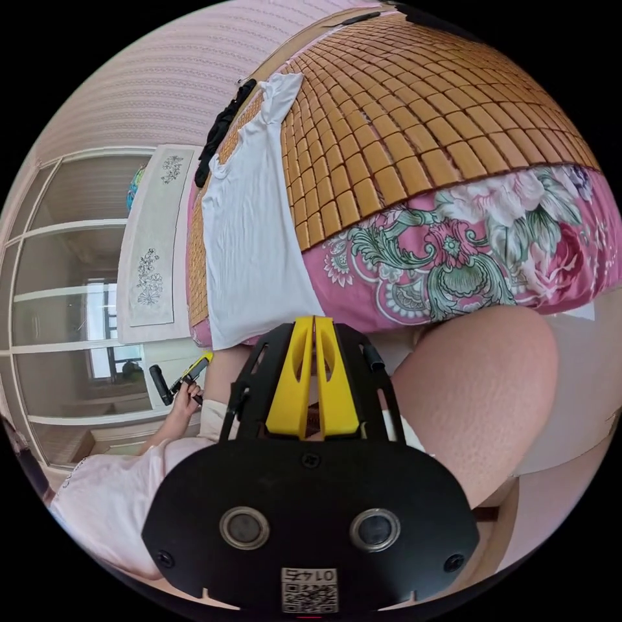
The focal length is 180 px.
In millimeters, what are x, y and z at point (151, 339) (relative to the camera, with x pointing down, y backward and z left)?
(162, -960, 1109)

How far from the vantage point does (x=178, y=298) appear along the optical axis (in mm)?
1100

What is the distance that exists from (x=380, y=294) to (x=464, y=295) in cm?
8.1

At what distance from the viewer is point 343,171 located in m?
0.170

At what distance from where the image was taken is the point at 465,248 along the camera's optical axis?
108mm

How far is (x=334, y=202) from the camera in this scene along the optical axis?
0.185 metres

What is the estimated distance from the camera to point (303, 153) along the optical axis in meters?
0.216

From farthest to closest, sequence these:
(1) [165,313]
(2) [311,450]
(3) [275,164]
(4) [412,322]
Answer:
(1) [165,313]
(3) [275,164]
(4) [412,322]
(2) [311,450]

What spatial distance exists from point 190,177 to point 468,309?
200.8 cm

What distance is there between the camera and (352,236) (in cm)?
17.8

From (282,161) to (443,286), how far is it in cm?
32.7

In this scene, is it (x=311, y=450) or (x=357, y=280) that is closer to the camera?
(x=311, y=450)

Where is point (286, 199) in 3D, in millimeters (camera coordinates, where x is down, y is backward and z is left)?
(-181, -247, 40)

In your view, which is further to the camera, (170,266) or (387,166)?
(170,266)

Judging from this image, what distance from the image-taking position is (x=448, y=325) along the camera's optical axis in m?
0.144

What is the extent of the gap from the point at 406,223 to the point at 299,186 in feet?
0.572

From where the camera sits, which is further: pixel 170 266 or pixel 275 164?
pixel 170 266

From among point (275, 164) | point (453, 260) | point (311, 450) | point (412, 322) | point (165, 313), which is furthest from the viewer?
point (165, 313)

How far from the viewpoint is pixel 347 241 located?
0.183 metres

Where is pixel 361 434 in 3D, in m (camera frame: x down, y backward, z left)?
(0.043, -0.056, -0.018)

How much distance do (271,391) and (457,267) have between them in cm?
16.0

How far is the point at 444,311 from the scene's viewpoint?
0.473ft

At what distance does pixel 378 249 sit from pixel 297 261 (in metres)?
0.112
